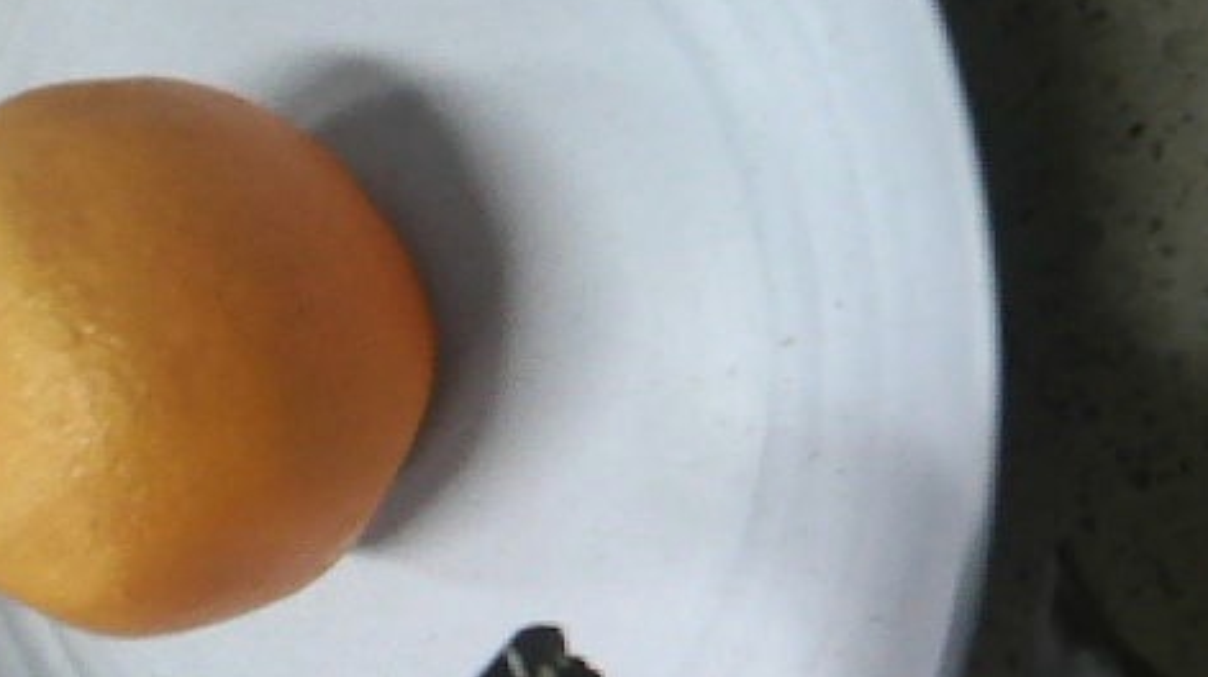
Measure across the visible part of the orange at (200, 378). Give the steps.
Real span ~ 6.9 cm
Endpoints: (200, 85), (200, 624)
Apparent span = 624 - 85 = 539 px
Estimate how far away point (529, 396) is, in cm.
18.8
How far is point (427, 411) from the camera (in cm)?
19.6
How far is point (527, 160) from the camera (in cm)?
18.4
